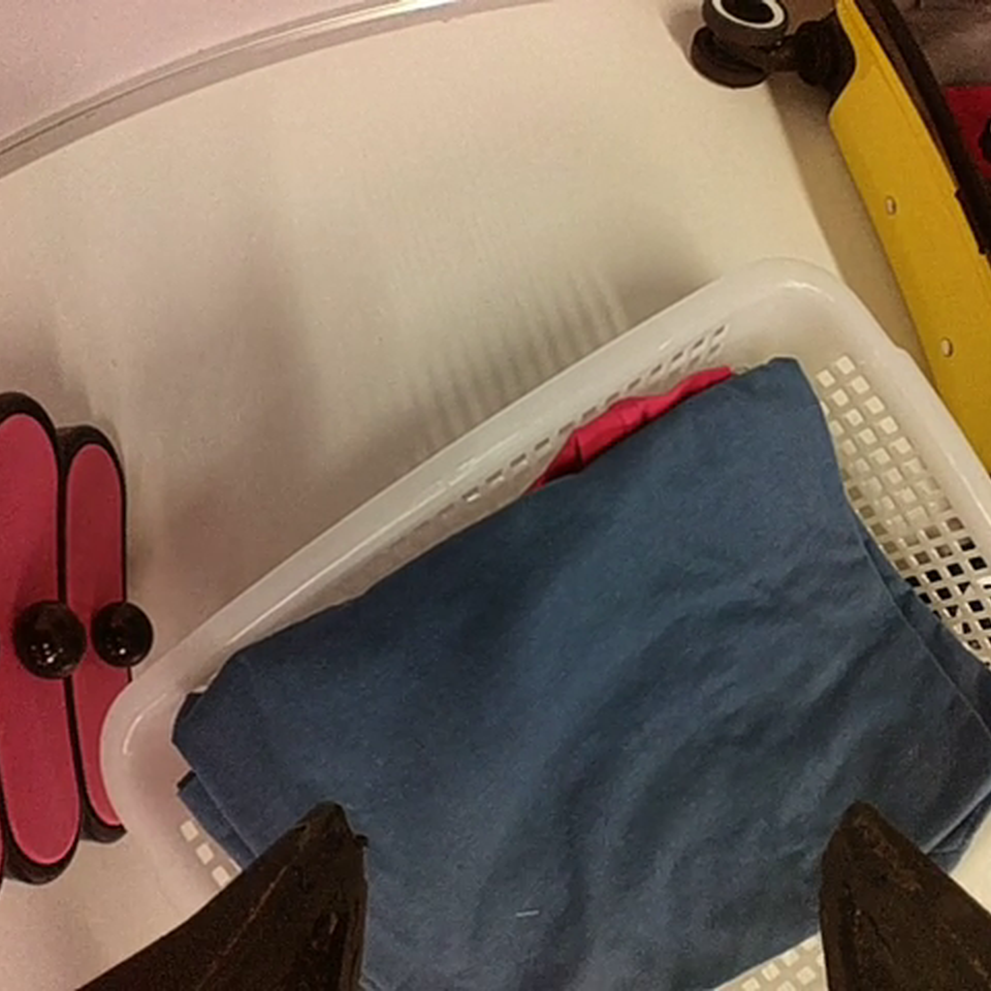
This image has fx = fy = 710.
Q1. To approach the luggage at pixel (930, 269) from its side facing toward the gripper, should you come in from the right or left, in the camera's view?
A1. left

Q2. If the gripper shifted slightly right, as seen from its camera, would its distance to the luggage at pixel (930, 269) become larger or smaller?
A2. smaller

